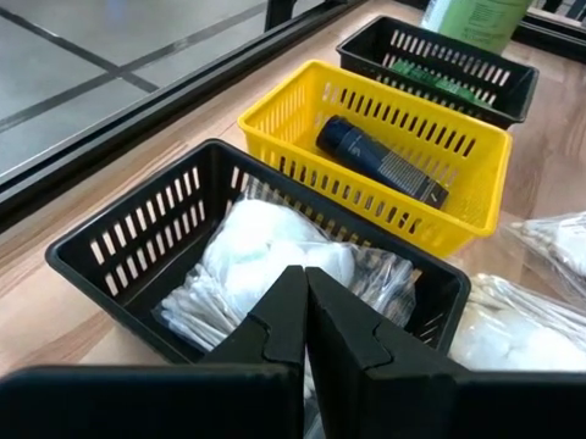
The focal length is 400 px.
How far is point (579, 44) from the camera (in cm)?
50.5
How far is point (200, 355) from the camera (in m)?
0.186
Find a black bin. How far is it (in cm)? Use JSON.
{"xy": [390, 42], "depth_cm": 39.6}
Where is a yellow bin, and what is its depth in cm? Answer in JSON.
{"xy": [457, 148], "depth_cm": 28.2}
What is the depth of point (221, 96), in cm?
35.7
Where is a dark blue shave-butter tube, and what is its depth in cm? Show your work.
Position in the image: (359, 153)
Edges: (323, 128), (440, 207)
Apparent size = √((440 − 323)² + (207 − 128)²) = 141 px
Physical size ≈ 10.2 cm
Depth = focal length × physical size ÷ apparent size = 400 × 10.2 ÷ 141 = 28.9 cm
